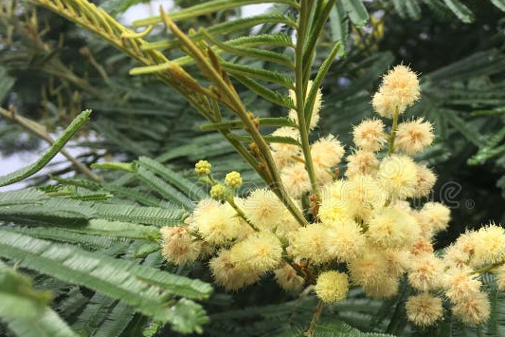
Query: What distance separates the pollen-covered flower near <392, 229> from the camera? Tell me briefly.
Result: About 8.3 inches.
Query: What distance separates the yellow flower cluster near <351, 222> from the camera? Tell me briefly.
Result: About 8.4 inches.
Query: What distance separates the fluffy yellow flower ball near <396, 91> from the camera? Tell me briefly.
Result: About 8.9 inches.
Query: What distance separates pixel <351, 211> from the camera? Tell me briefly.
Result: About 8.5 inches.
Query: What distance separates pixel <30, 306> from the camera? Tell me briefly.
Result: About 5.9 inches.
